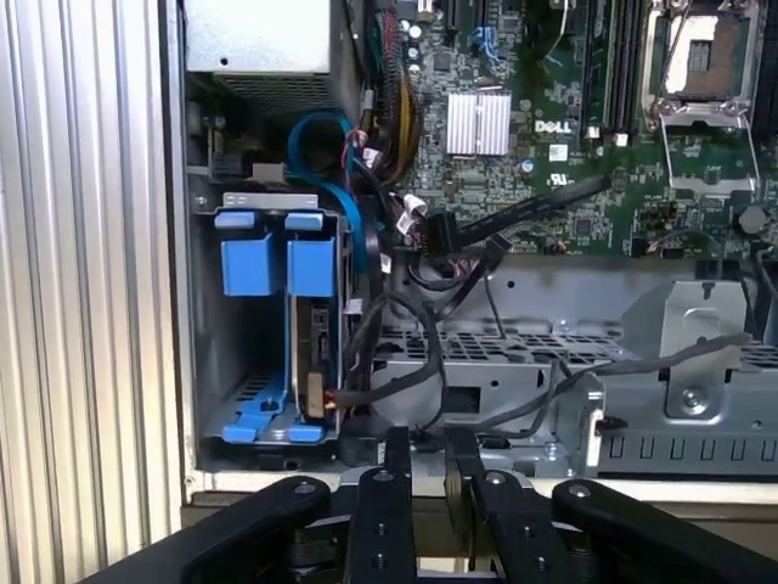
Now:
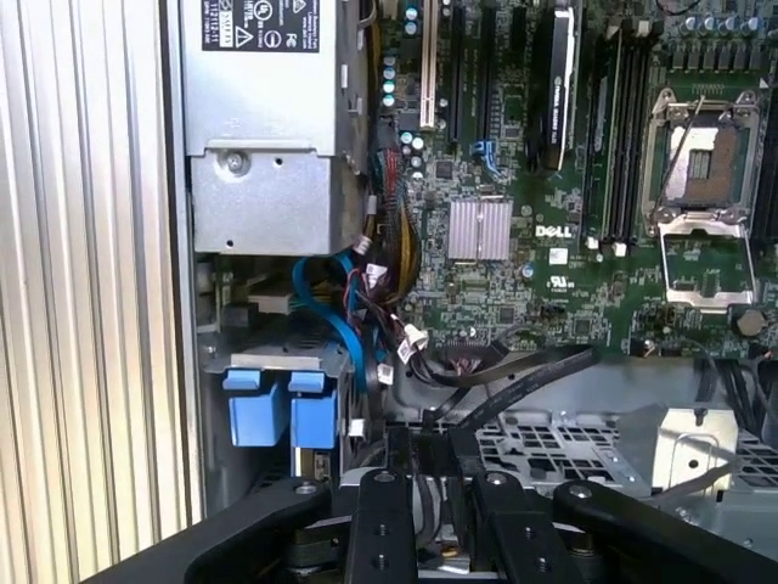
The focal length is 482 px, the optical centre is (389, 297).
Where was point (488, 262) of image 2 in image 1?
[486, 157]
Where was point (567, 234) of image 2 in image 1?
[566, 129]
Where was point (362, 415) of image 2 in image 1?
[361, 295]
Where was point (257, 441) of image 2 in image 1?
[250, 290]
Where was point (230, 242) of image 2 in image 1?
[224, 60]
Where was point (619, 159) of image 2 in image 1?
[619, 51]
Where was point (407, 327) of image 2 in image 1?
[407, 197]
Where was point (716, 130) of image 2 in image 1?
[716, 20]
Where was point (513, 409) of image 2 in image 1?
[513, 319]
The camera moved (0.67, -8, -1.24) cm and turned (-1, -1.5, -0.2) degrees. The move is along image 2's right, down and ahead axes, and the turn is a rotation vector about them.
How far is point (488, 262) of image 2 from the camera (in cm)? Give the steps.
In image 1: (486, 157)
Lens distortion: small
With the camera's turn undone = (486, 157) rotated by (1, 1.5, 0.2) degrees = (500, 147)
Disparity in y = 147 - 262 = -115 px
Pixels from centre = 147 - 297 = -150 px
Depth = (focal length * move down - pixels from centre * move ahead) / disparity = (482 * (-8) - (-150) * (-1.24)) / (-115) = (-3856 - 186) / (-115) = -4042 / (-115) = 35.1 cm
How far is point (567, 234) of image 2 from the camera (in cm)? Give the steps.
In image 1: (566, 129)
Lens distortion: small
With the camera's turn undone = (566, 129) rotated by (1, 1.5, 0.2) degrees = (582, 118)
Disparity in y = 118 - 234 = -116 px
Pixels from centre = 118 - 297 = -179 px
Depth = (focal length * move down - pixels from centre * move ahead) / disparity = (482 * (-8) - (-179) * (-1.24)) / (-116) = (-3856 - 221.96) / (-116) = -4077.96 / (-116) = 35.2 cm
